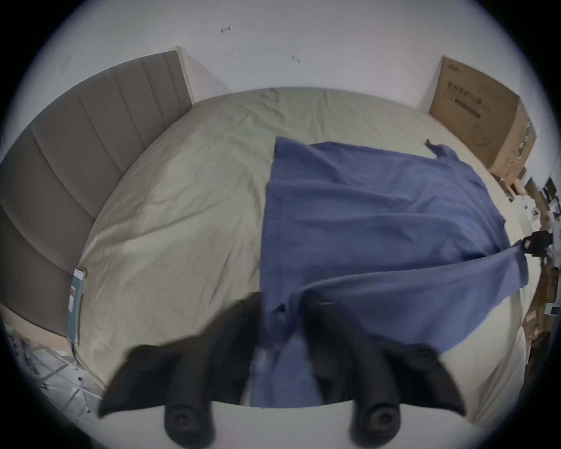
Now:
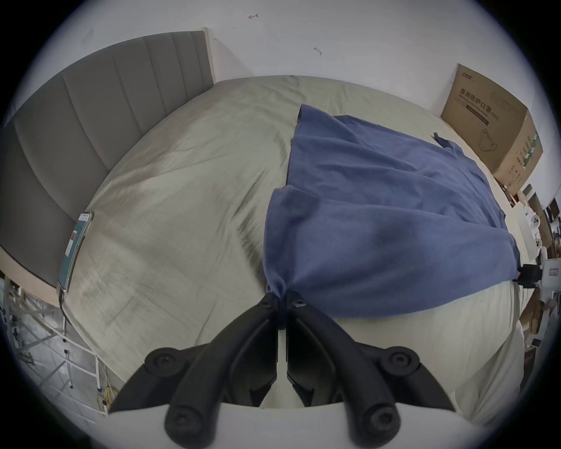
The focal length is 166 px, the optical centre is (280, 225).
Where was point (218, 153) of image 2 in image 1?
[191, 209]
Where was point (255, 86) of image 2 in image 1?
[233, 106]
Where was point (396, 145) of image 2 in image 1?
[385, 170]
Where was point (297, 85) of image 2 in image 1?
[276, 101]
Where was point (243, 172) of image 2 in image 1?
[216, 238]
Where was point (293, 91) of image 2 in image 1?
[271, 110]
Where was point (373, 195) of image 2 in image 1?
[357, 251]
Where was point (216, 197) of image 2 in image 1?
[192, 270]
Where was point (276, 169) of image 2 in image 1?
[249, 232]
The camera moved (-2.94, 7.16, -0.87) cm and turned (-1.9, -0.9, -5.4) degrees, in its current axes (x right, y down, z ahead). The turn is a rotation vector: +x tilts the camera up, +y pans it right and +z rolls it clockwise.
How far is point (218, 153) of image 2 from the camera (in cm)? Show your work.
Same point in image 1: (191, 209)
Lens distortion: too large to triangulate
Estimated depth ≈ 23.9 cm
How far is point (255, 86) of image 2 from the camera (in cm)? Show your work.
Same point in image 1: (233, 106)
Lens distortion: too large to triangulate
Estimated depth ≈ 50.2 cm
